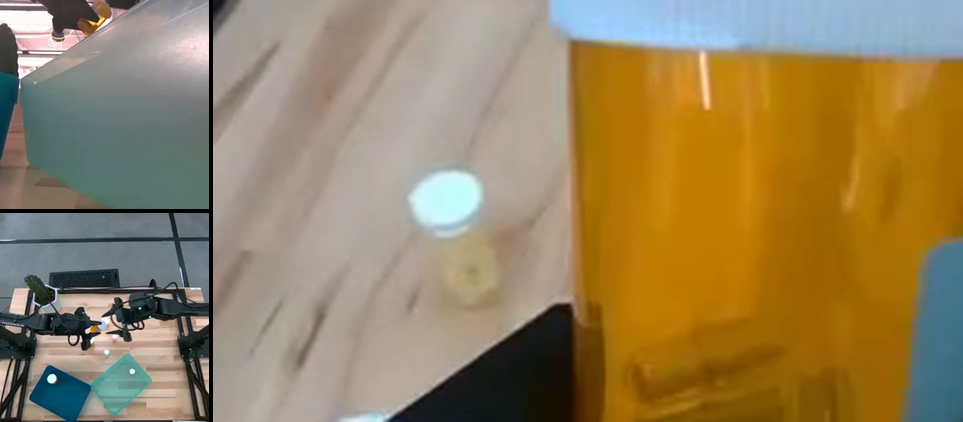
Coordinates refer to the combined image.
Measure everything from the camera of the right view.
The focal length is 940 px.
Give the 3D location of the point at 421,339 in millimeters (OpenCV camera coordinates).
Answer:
(-68, 53, 398)

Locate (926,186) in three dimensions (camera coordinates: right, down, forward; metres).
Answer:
(0.027, -0.002, 0.073)

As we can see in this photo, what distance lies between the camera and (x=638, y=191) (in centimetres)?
7.9

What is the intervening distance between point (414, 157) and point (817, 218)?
1.313ft

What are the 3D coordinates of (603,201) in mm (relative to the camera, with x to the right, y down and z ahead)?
(2, -1, 82)

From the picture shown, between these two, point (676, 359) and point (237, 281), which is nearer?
point (676, 359)

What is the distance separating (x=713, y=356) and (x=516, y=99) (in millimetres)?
407

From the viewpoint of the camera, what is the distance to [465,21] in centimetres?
51.9

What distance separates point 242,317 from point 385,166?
0.308 feet

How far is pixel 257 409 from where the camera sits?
0.39 m

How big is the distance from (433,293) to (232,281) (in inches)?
3.55

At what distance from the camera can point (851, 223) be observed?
73 mm

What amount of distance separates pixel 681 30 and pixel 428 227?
0.961ft

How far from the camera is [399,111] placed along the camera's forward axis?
48.0cm

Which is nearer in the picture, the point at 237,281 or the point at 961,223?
the point at 961,223

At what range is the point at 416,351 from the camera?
0.40 m

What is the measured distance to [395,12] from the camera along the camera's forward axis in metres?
0.53

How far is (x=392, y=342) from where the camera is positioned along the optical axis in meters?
0.40

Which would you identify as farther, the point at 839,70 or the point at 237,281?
the point at 237,281

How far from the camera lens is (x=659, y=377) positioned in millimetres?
81

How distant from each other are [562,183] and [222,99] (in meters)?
0.19
